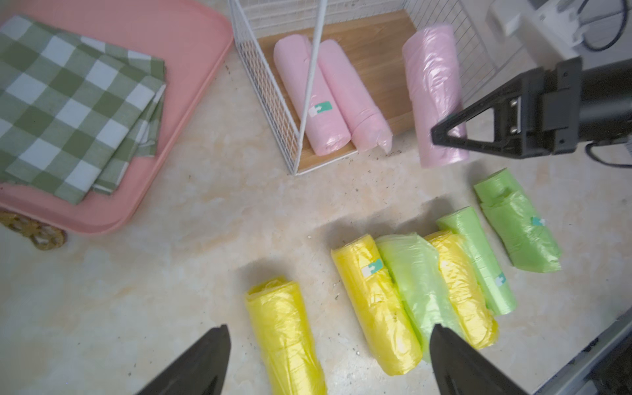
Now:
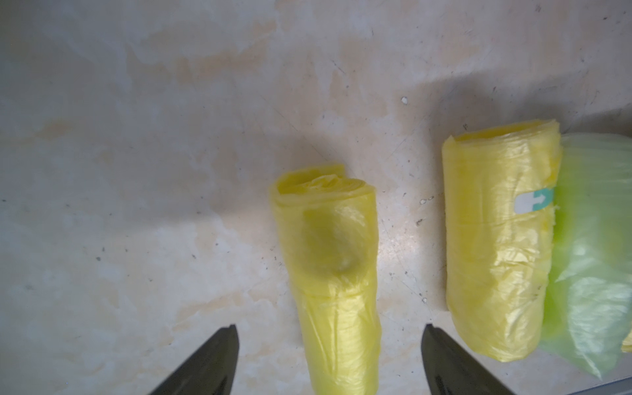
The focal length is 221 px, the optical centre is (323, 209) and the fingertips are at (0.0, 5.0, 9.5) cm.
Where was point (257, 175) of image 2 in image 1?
[237, 291]
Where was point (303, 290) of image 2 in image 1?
[266, 349]
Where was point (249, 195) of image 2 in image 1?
[232, 304]
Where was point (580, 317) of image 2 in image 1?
[425, 325]
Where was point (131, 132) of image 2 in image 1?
[167, 284]
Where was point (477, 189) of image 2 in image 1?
[347, 270]
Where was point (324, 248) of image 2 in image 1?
[274, 319]
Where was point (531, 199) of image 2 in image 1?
[368, 269]
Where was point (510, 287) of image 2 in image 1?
[380, 317]
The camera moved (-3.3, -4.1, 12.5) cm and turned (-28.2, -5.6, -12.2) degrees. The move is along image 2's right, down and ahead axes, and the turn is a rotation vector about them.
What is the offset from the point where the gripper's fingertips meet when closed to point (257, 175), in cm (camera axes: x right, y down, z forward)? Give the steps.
In image 1: (237, 291)
Lens distortion: small, but non-square pixels can throw off triangulation
Depth ≈ 13.9 cm
Right of the camera = (x - centre x) · depth / focal length = (257 - 323) · 13.9 / 221 = -4.2 cm
Down from the camera = (y - centre y) · depth / focal length = (175 - 209) · 13.9 / 221 = -2.1 cm
From the fingertips = (right, down, depth) - fingertips = (-4.2, -2.1, 13.9) - (0.0, 5.0, 9.5) = (-4.2, -7.1, 4.4) cm
Would closing now pinch that exact spot? no
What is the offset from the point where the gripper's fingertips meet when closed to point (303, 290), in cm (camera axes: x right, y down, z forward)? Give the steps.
In image 1: (266, 349)
Lens distortion: small, but non-square pixels can throw off triangulation
Depth ≈ 11.8 cm
Right of the camera ≈ -1.1 cm
Down from the camera ≈ 4.0 cm
From the fingertips = (right, down, depth) - fingertips = (-1.1, 4.0, 11.8) - (0.0, 5.0, 9.5) = (-1.1, -1.0, 2.3) cm
Would closing now pinch that exact spot? no
